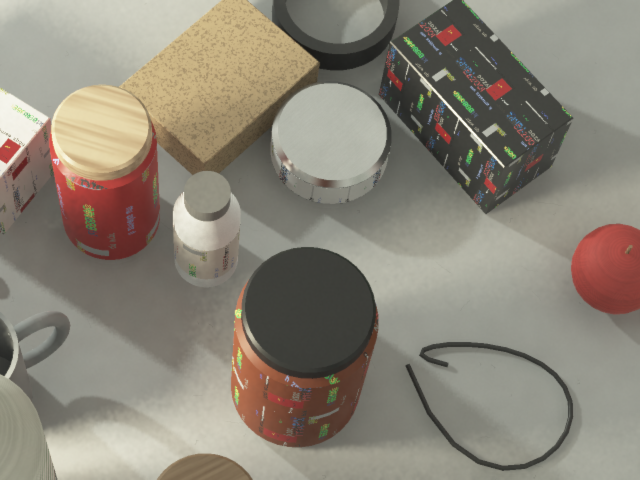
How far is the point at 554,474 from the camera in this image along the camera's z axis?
3.576 feet

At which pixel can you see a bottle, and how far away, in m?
[206,230], 1.050 m

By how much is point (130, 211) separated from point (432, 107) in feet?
0.744

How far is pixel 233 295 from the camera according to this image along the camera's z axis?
112.6 cm

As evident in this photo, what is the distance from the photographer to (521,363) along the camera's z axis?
1120mm

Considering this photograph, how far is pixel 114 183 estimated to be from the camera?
3.346ft

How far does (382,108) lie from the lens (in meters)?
1.158

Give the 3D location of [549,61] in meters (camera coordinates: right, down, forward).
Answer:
(0.172, -0.134, 1.220)

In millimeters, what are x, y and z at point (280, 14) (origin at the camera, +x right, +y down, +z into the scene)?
(-29, -166, 1192)

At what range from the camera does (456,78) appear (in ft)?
3.673

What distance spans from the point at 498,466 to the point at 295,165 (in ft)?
0.817

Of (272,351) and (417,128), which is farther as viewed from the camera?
(417,128)

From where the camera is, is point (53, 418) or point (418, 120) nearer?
point (53, 418)

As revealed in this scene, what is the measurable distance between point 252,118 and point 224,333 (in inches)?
6.03

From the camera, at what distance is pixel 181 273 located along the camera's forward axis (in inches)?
44.22

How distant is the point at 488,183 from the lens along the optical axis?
44.46 inches

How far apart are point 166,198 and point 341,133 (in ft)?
0.435

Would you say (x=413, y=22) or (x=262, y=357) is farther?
(x=413, y=22)
